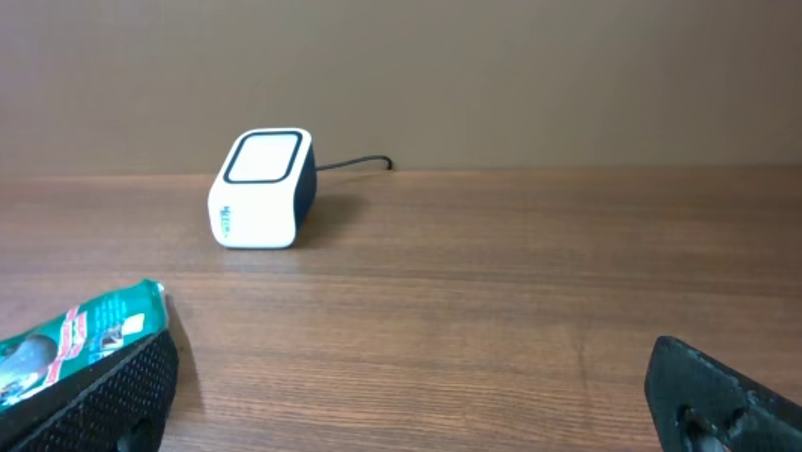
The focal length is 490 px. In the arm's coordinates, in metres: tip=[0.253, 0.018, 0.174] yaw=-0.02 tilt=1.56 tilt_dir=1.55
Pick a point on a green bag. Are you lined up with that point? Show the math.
Green bag: at (3, 371)
Spot straight below the gripper: below the image
Offset right in the image: about -0.287 m
Offset up in the image: about 0.166 m
Image right, in the arm's axes = (cos(yaw), sin(yaw)) = (cos(-0.02), sin(-0.02)) = (1.000, -0.020)
Image up, in the arm's axes = (-sin(yaw), cos(yaw)) = (0.020, 1.000)
Move = offset right * image right + offset up * image up = -0.287 * (1.000, -0.020) + 0.166 * (0.020, 1.000) = (-0.284, 0.172) m
New position = tip + move = (0.253, 0.018) + (-0.284, 0.172) = (-0.031, 0.190) m
Distance to move = sqrt((-0.284)^2 + 0.172^2) = 0.332 m
Lined up (within 0.02 m)? 0.332 >= 0.02, so no
